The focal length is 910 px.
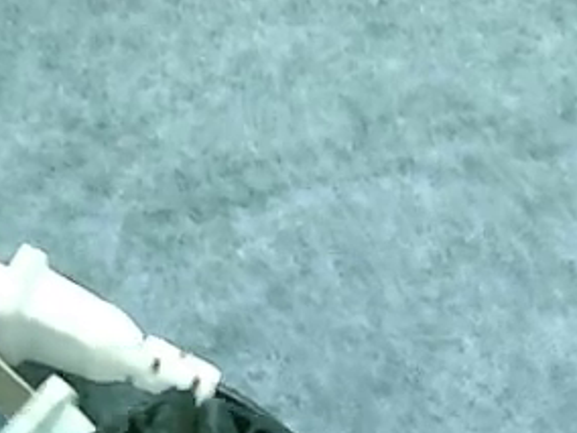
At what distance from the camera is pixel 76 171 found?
176 mm

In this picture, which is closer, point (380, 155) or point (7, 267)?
point (7, 267)

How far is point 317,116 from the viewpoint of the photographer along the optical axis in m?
0.183

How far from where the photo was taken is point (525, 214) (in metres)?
0.177

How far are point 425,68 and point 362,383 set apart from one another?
67 mm

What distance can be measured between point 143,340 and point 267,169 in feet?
0.144

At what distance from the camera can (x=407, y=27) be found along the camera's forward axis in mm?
192

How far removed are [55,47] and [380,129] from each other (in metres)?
0.067

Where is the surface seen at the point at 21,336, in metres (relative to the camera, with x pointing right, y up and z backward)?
(-0.044, -0.020, -0.149)

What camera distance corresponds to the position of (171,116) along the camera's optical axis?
181mm

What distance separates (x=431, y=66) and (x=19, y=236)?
8.8 centimetres

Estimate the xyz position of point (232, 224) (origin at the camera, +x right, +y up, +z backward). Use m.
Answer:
(-0.011, -0.002, -0.174)

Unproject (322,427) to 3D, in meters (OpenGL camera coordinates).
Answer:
(0.006, -0.037, -0.160)

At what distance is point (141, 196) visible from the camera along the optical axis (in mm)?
175

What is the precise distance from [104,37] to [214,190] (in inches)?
1.58

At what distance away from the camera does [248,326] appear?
166 millimetres

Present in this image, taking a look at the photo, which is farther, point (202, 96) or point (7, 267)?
point (202, 96)

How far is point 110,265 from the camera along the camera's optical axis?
6.67 inches

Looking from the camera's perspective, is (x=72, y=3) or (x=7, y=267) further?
(x=72, y=3)

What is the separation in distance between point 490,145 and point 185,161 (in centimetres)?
6.0

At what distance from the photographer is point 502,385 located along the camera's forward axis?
0.538 ft
